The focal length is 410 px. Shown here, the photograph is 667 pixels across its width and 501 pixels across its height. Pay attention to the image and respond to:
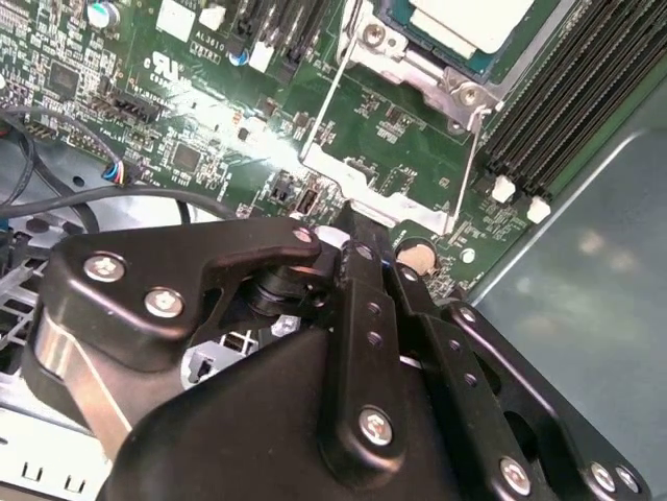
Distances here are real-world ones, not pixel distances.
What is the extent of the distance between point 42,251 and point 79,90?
0.088 metres

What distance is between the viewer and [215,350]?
6.19 inches

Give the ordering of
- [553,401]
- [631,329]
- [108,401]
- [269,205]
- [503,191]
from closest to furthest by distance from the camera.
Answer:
[108,401] → [553,401] → [631,329] → [503,191] → [269,205]

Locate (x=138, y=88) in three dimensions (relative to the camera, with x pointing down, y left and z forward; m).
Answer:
(-0.070, 0.084, 0.178)

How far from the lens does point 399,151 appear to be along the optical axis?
19.0 centimetres

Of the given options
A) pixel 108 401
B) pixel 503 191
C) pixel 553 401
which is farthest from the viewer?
pixel 503 191

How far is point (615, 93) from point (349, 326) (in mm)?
167

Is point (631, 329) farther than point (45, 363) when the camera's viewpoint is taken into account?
Yes

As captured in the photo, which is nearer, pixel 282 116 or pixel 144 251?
pixel 144 251

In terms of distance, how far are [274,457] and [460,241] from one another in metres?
0.176

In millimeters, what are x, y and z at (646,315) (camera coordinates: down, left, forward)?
(24, -112, 146)

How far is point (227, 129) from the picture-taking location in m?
0.187

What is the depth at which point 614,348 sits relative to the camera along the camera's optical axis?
0.156 m

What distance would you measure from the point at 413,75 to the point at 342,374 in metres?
0.139

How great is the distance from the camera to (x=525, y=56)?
0.167m

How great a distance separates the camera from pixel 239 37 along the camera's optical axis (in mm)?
150

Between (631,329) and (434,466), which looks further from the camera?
(631,329)

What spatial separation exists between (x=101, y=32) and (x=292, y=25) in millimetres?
79

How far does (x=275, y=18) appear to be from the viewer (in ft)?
0.519

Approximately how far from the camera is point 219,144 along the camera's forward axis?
0.625 ft

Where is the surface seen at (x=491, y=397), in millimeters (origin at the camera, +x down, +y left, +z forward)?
(30, -32, 83)

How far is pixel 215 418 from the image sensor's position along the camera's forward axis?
58 millimetres

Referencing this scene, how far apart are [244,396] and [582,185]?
18.7 cm
